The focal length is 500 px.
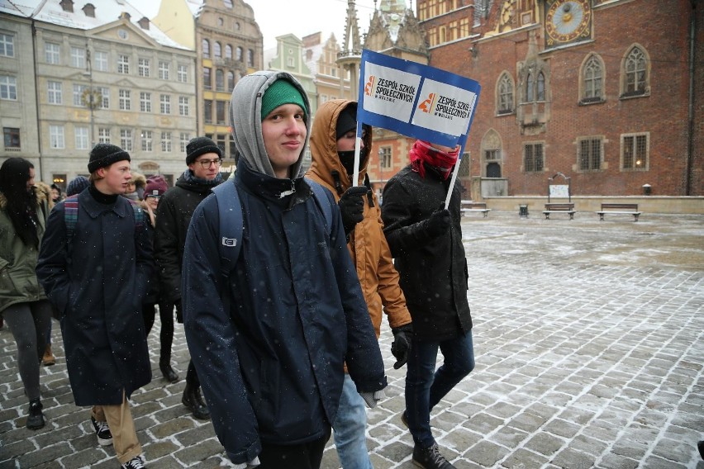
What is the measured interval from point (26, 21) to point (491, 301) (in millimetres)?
43369

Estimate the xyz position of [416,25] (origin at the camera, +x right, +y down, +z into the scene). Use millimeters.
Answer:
(5608, -18345, 43375)

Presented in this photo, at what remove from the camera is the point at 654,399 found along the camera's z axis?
419cm

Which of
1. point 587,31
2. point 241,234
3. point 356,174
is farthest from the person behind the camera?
point 587,31

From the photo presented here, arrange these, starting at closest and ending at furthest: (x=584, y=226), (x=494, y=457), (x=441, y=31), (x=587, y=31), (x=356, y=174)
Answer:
(x=356, y=174) < (x=494, y=457) < (x=584, y=226) < (x=587, y=31) < (x=441, y=31)

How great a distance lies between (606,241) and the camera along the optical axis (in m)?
15.2

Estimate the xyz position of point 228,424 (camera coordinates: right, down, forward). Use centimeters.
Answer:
(-42, 64, 167)

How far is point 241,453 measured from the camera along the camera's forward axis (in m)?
1.65

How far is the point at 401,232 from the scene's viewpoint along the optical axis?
2.97 m

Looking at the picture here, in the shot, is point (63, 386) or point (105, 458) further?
point (63, 386)

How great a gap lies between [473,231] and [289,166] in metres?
18.4

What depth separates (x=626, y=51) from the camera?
30.4 m

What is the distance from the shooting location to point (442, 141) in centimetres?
313

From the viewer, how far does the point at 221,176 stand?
5.01m

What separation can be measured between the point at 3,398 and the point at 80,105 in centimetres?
4218

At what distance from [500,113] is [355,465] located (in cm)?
3721

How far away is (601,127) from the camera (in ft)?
103

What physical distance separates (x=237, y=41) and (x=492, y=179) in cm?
2966

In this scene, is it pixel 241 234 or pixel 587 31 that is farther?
pixel 587 31

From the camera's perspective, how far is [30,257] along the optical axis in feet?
14.0

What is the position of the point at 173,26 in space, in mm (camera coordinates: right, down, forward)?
(-17733, -20600, 49094)

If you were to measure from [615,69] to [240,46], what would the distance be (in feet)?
112
